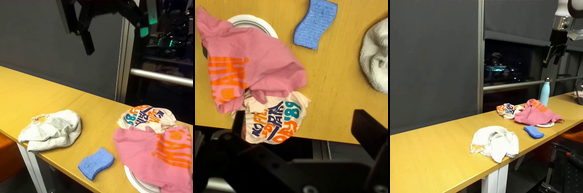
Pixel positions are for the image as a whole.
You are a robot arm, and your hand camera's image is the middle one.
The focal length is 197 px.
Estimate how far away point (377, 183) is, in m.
0.072
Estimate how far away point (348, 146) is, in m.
0.693
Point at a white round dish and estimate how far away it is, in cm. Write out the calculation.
Pixel: (265, 25)
Edges: (230, 17), (273, 29)
Apparent size = √((273 - 230)² + (29 - 17)²) = 45 px
Actual size ≈ 11.4 cm
Depth = focal length × actual size / apparent size = 197 × 11.4 / 45 = 49.9 cm
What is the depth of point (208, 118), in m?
0.724
